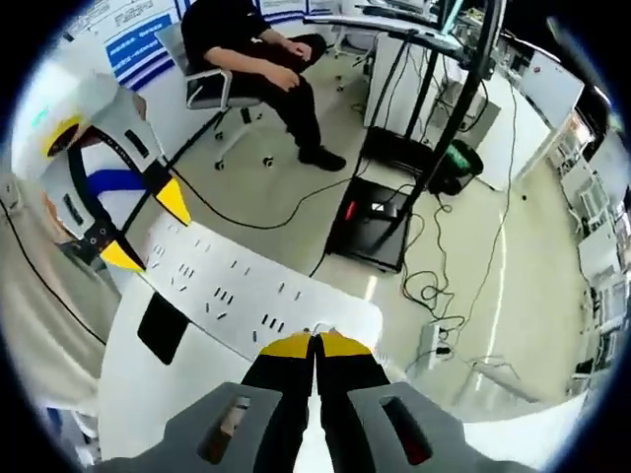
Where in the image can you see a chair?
x=212, y=89
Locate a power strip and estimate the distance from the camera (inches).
x=237, y=291, 6 inches
